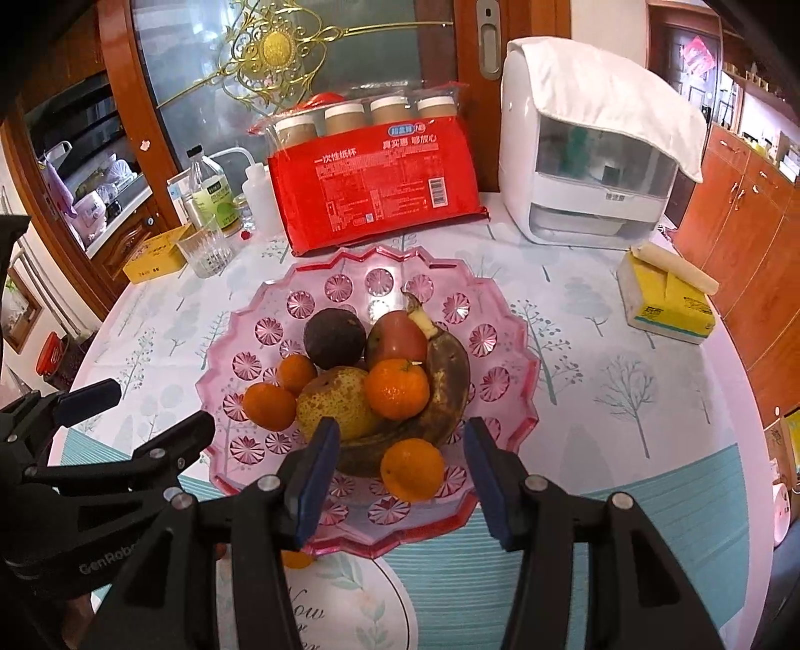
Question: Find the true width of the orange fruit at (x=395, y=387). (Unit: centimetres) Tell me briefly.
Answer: Roughly 4.5 cm.

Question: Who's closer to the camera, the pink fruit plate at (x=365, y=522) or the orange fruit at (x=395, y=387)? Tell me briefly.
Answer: The pink fruit plate.

